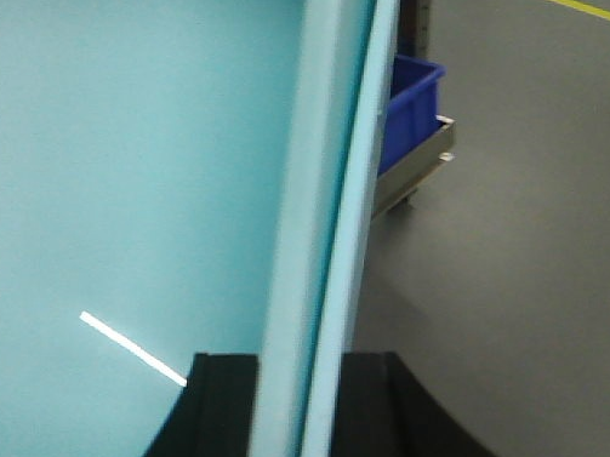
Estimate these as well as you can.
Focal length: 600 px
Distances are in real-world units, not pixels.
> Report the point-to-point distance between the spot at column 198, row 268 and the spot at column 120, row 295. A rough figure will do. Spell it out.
thirty millimetres
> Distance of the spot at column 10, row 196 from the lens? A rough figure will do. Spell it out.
two hundred nineteen millimetres
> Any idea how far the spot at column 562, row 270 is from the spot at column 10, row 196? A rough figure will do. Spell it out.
one thousand four hundred fifty-four millimetres
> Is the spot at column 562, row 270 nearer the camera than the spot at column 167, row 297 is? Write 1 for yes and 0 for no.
0
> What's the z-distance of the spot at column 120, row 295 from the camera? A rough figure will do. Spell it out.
two hundred twenty-two millimetres
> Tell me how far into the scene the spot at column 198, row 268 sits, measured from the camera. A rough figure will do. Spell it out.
two hundred twenty-four millimetres
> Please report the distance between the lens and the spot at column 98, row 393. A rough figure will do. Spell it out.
two hundred seventeen millimetres
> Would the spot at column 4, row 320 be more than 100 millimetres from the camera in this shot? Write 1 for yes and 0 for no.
1
